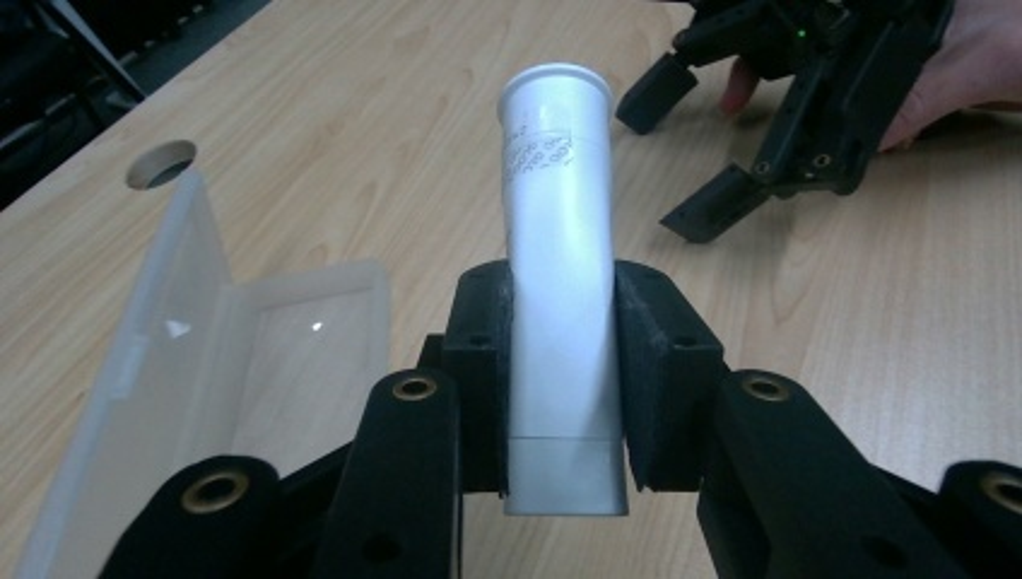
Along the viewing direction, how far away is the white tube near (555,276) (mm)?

I'd say 98mm.

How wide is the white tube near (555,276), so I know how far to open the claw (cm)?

That'd be about 1.9cm.

